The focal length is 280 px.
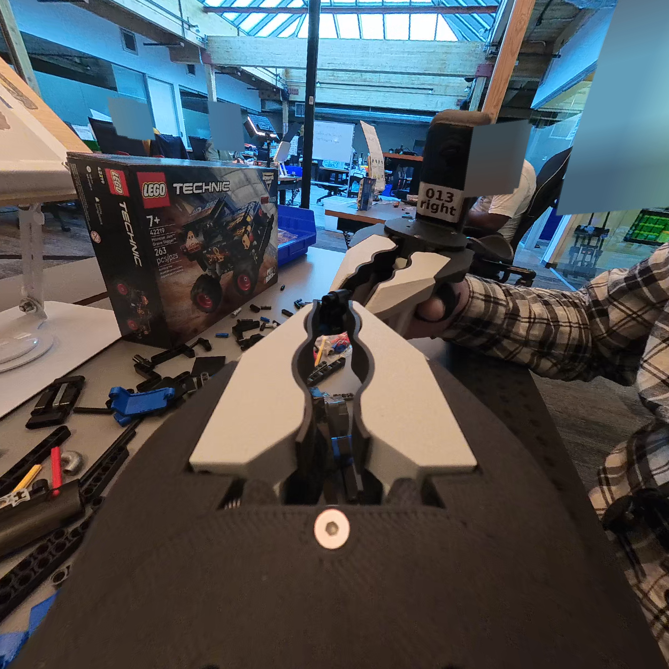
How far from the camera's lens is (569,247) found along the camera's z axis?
3638 mm

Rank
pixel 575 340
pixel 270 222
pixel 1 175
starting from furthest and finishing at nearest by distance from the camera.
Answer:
1. pixel 270 222
2. pixel 575 340
3. pixel 1 175

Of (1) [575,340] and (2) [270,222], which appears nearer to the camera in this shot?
(1) [575,340]

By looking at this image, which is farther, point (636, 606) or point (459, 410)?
point (636, 606)

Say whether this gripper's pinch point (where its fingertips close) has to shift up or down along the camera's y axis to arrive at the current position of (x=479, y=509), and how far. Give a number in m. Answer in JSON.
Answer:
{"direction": "down", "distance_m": 0.050}

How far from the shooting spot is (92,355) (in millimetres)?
306

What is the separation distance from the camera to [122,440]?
223mm

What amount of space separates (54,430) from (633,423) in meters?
2.069

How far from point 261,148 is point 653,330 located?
397.8 cm

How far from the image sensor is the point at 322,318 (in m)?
0.147

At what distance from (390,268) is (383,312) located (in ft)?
0.244

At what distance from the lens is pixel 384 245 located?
0.219 m

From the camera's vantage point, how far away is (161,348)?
334 mm

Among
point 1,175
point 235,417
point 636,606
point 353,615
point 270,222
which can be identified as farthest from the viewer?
point 270,222

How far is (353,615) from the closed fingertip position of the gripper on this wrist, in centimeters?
12.5

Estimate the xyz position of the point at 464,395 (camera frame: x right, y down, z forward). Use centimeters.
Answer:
(3.8, 1.8, 8.1)

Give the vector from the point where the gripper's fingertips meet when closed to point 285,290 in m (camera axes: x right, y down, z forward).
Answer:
(-0.089, -0.065, 0.364)

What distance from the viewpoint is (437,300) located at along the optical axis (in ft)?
0.666

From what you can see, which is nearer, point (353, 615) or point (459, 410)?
point (353, 615)

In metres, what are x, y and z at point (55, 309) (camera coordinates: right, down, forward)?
(-0.371, -0.033, 0.373)

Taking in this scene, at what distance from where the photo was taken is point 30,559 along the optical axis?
0.154 m

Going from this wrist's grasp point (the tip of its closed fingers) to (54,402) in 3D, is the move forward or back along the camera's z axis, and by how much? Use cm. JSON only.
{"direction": "forward", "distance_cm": 9.1}

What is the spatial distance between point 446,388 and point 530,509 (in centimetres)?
3.4

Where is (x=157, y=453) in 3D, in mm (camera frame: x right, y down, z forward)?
(-41, 28, 66)

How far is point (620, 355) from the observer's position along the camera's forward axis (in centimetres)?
32.4

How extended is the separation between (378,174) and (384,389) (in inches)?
95.44

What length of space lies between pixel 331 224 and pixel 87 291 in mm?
4143
